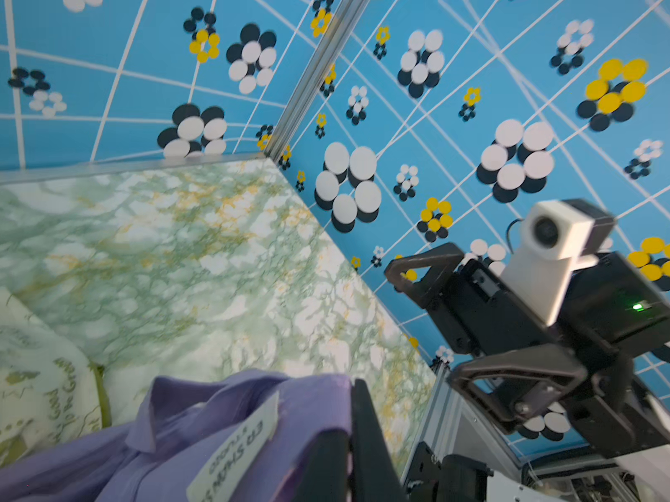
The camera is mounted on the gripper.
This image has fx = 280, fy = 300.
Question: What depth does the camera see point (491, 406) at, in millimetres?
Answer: The distance between the lens and point (491, 406) is 180 mm.

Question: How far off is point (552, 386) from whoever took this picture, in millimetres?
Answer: In this image, the depth of point (552, 386) is roughly 174 mm.

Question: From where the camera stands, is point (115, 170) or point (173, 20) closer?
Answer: Checking point (115, 170) against point (173, 20), the one with less depth is point (173, 20).

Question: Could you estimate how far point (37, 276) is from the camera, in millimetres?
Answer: Along the camera's viewing axis, point (37, 276) is 375 mm out.

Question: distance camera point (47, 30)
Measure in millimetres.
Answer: Point (47, 30) lies at roughly 343 mm from the camera.

